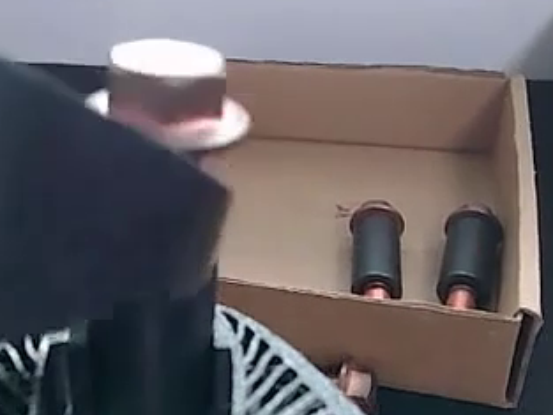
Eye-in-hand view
Q: closer to camera: the point at 481,202 or the point at 18,53?
A. the point at 18,53 B. the point at 481,202
A: B.
Q: closer to camera: the point at 472,98 or the point at 389,216?
A. the point at 472,98 B. the point at 389,216
A: B.
Q: closer to camera: the point at 313,140 or the point at 325,371?
A. the point at 325,371 B. the point at 313,140
A: A.
Q: How far from the camera would you say the point at 527,76 is?
A. 26.7 cm B. 43.5 cm C. 16.4 cm
A: B.
